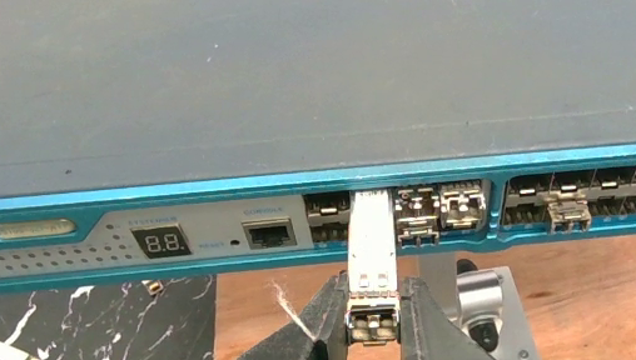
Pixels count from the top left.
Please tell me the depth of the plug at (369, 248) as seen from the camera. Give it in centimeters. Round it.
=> 15 centimeters.
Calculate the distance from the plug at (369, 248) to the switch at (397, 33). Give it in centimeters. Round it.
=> 11 centimeters.
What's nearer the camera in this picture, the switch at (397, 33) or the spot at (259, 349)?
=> The spot at (259, 349).
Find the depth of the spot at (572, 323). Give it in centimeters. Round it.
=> 44 centimeters.
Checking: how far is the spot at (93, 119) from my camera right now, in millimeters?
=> 204 millimeters.
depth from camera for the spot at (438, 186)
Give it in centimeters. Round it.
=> 17 centimeters.
